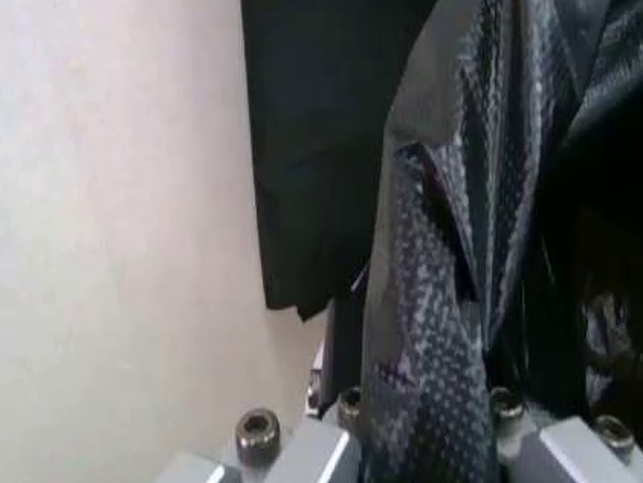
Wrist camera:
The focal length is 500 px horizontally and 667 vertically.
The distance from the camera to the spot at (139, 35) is 277 mm.
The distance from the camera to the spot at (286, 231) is 314 mm.
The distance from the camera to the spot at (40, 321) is 336 mm.
